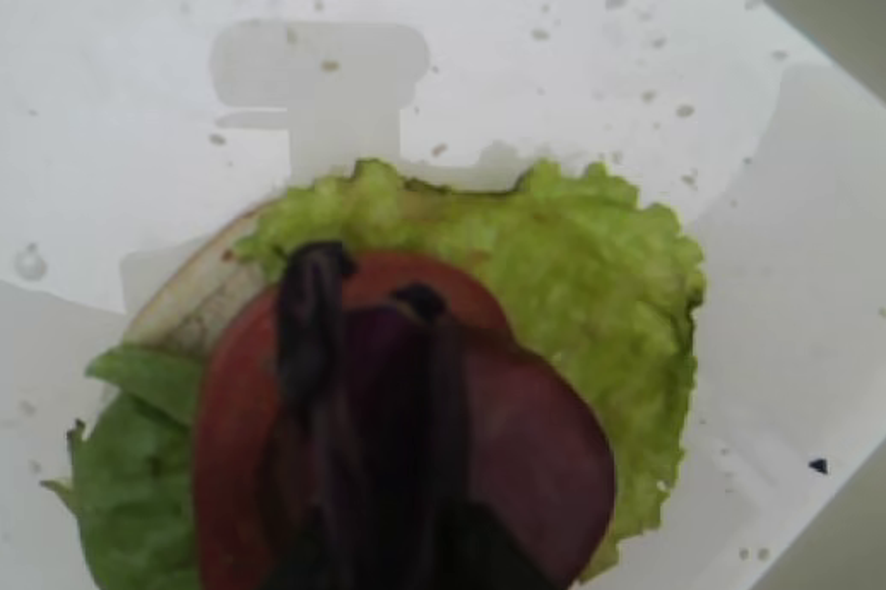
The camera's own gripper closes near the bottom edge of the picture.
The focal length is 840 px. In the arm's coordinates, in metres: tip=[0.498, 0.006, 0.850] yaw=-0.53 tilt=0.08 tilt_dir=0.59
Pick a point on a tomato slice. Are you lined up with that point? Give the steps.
Tomato slice: pixel (250, 486)
Going straight down, the gripper lands at: (405, 564)
Offset right in the picture ≈ -0.024 m
Offset up in the picture ≈ 0.004 m
Picture right, in the arm's axes = (cos(yaw), sin(yaw)) = (cos(-0.53), sin(-0.53)) = (0.863, -0.506)
Picture up, in the arm's axes = (-sin(yaw), cos(yaw)) = (0.506, 0.863)
Move = offset right * picture right + offset up * picture up = -0.024 * (0.863, -0.506) + 0.004 * (0.506, 0.863) = (-0.019, 0.016) m
Goal = tip + move = (0.498, 0.006) + (-0.019, 0.016) = (0.479, 0.022) m
Distance to move = sqrt((-0.019)^2 + 0.016^2) = 0.025 m
Lined up (within 0.02 m)? 0.025 >= 0.02, so no
